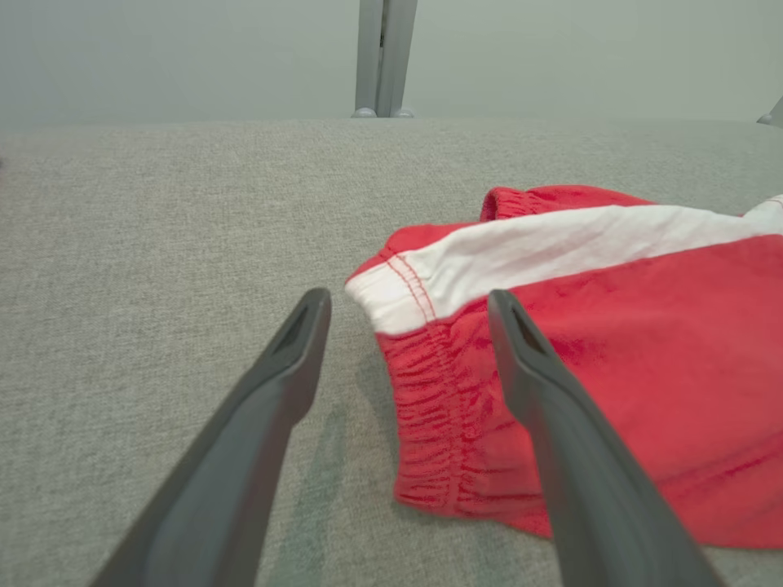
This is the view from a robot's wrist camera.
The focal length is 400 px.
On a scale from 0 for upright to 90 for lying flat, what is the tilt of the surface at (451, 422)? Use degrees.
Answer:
Roughly 46°.
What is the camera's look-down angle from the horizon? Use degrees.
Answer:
Roughly 48°.
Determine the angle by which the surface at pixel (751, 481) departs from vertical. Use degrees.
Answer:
Roughly 69°.
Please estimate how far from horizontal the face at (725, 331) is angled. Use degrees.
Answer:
Roughly 9°.
